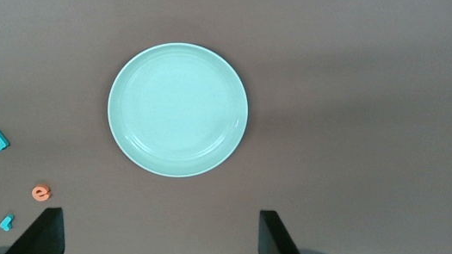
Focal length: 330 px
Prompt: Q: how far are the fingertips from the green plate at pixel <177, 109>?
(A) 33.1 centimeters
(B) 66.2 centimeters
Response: A

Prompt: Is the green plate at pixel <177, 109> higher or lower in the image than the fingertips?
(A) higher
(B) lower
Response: A

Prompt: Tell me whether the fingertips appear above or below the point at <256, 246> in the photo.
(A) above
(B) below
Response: A

